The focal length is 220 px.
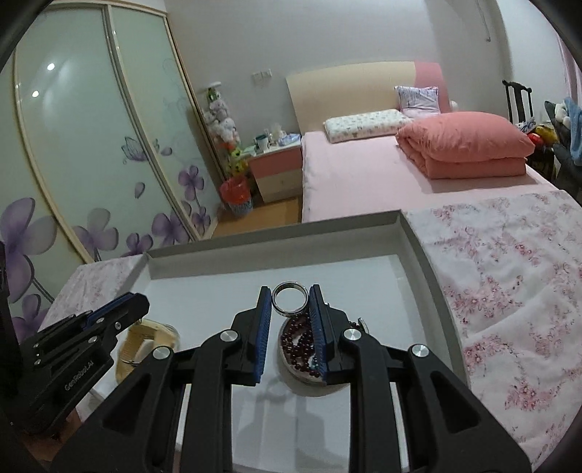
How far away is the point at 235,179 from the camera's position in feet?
6.28

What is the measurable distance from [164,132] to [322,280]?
167.3 cm

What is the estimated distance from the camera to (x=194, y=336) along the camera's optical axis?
0.596ft

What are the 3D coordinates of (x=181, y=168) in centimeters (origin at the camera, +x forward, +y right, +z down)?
(151.8, -83.8, -52.2)

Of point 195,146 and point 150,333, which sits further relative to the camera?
point 195,146

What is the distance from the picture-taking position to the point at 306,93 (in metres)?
1.61

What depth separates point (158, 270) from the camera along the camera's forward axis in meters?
0.27

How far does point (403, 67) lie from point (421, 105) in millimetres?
391

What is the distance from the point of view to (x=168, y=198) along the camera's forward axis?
4.520 feet

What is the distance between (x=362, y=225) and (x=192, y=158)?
1.84m

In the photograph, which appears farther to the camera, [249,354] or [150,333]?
[150,333]

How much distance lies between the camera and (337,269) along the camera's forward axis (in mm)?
204

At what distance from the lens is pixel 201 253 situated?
252mm

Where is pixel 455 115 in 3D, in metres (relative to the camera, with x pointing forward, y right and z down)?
(0.774, 0.829, -0.608)

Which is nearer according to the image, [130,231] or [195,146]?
[130,231]

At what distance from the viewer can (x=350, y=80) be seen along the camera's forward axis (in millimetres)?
1497

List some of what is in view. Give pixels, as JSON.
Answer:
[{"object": "silver ring", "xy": [290, 297]}, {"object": "pink flower cloth", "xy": [509, 291]}, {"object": "little round dish", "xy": [329, 386]}]

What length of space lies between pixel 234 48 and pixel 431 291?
7.265 feet
